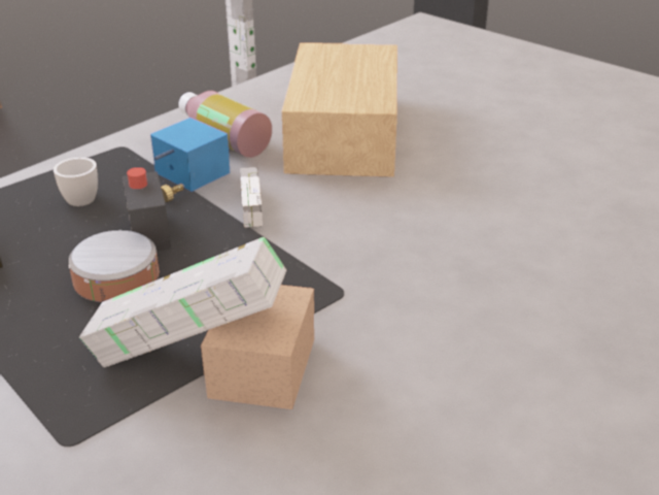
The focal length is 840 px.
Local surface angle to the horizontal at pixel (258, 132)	90°
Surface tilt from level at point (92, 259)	0°
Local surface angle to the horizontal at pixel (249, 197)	0°
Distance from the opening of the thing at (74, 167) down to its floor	3.4 centimeters
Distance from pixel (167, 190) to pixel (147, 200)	9.6 centimeters
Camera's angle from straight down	56°
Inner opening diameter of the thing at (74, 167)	4.2 centimeters
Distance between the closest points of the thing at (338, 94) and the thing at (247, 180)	4.8 centimeters
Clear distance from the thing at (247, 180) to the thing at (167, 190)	6.8 centimeters
